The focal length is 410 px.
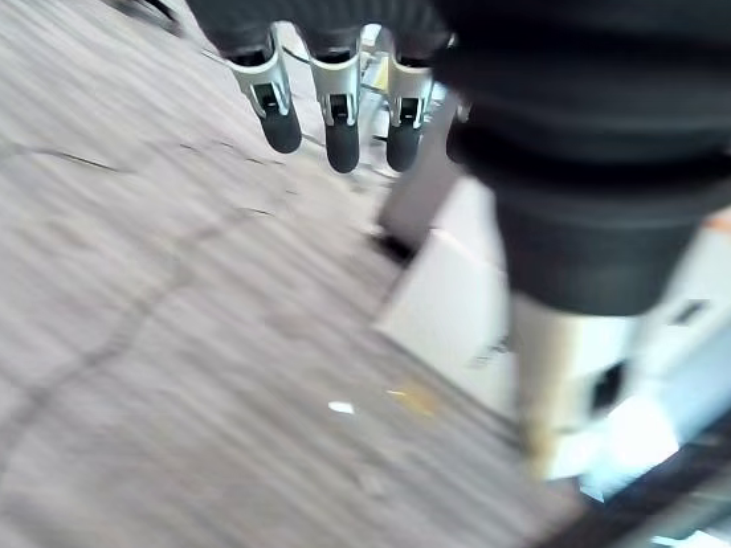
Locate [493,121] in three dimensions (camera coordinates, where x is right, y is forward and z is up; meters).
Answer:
(0.021, 0.070, 0.025)

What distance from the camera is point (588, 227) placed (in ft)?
0.240

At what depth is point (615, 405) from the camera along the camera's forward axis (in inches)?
4.92

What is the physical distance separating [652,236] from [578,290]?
0.069 ft

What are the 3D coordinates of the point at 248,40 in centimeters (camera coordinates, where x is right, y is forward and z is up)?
(-2.7, 10.0, 5.4)

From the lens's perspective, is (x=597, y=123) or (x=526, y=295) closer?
(x=597, y=123)

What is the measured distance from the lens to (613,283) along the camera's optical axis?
86 mm

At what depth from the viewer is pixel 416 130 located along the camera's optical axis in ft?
0.517

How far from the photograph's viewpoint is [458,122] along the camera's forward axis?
97 millimetres

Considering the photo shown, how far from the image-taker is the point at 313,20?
0.064 meters

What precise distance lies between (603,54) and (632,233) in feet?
0.112

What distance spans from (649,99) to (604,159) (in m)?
0.016

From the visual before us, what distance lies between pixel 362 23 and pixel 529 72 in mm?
24

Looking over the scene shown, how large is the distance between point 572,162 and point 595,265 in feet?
0.084

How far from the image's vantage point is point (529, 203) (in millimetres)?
75

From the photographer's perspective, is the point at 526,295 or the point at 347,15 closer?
the point at 347,15

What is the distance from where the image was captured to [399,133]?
17.5cm

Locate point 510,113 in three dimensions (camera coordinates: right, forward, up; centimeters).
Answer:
(2.3, 6.7, 2.5)

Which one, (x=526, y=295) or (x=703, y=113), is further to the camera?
(x=526, y=295)

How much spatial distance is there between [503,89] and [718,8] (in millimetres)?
23

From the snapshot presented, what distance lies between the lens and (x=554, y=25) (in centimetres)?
5.2
